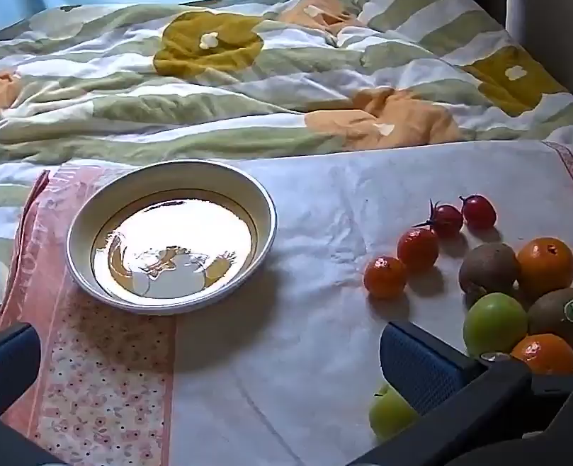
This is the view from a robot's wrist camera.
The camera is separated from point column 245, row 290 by 0.47 m.
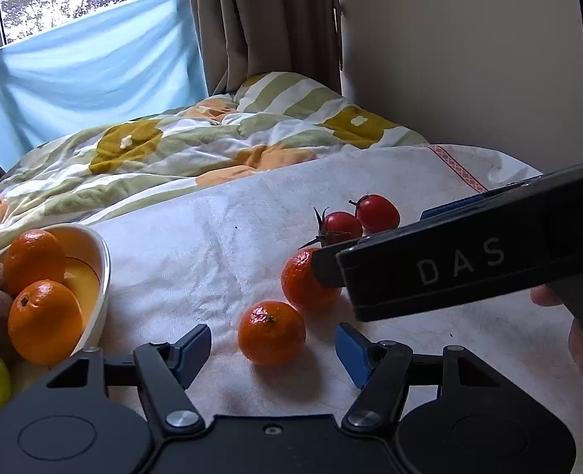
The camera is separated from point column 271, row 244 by 0.24 m.
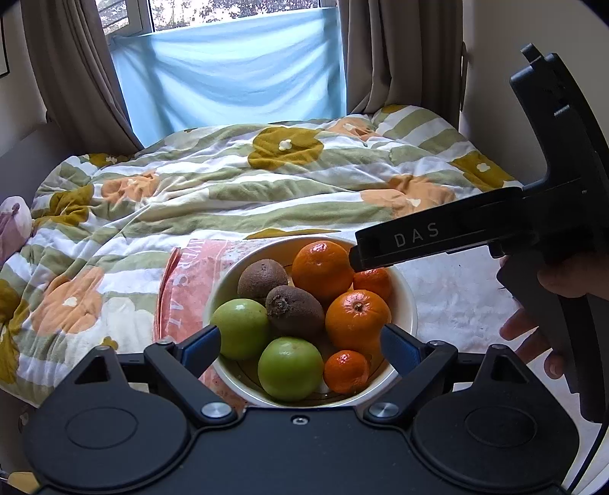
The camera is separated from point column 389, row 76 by 0.98 m.
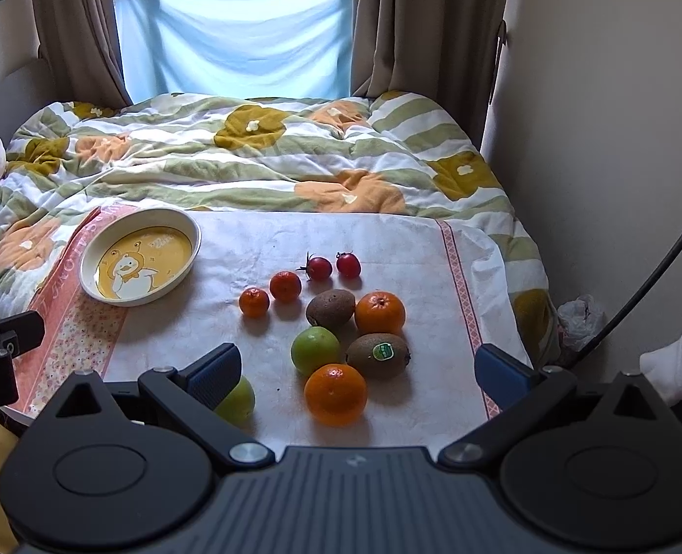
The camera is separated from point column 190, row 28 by 1.30 m.
